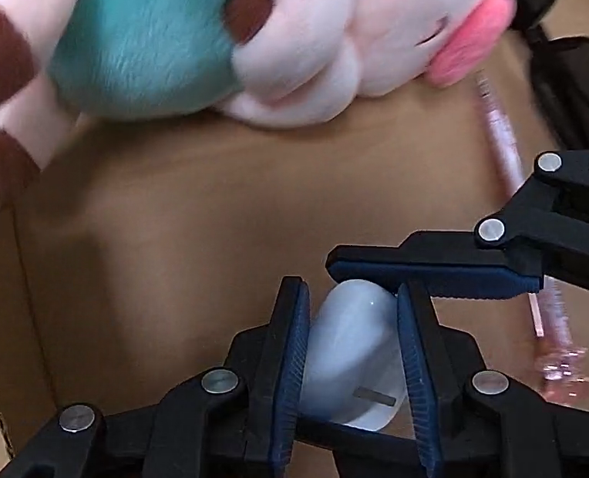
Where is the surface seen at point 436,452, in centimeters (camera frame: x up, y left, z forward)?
(-3.6, -2.2, 7.2)

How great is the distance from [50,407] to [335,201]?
12.7 cm

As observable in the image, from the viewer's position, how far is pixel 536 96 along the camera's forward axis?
0.716 feet

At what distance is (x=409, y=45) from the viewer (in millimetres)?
139

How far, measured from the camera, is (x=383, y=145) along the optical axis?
19.0 cm

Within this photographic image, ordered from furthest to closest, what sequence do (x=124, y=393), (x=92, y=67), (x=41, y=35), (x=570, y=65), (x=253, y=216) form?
(x=570, y=65) → (x=253, y=216) → (x=124, y=393) → (x=92, y=67) → (x=41, y=35)

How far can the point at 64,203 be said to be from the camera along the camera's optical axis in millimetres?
155

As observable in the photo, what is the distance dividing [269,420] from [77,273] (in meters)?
0.102

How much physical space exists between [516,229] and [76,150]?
14.5 centimetres

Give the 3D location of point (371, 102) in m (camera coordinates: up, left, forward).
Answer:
(0.057, -0.032, 0.194)

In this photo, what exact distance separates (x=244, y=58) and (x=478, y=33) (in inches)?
3.15

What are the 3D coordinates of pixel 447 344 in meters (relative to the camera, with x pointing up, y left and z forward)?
(-0.023, -0.032, 0.096)

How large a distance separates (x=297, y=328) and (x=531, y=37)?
0.668 feet

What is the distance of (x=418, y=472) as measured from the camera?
0.092m

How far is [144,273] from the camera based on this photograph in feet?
0.519

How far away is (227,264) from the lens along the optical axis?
0.166 metres

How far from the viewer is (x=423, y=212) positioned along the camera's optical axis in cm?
18.9

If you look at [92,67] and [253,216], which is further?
[253,216]

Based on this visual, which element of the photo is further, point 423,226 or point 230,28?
point 423,226

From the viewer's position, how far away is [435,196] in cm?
19.2

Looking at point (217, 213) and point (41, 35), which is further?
point (217, 213)

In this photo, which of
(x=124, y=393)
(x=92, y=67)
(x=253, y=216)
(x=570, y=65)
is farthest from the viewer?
(x=570, y=65)

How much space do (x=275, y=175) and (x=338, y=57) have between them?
59mm
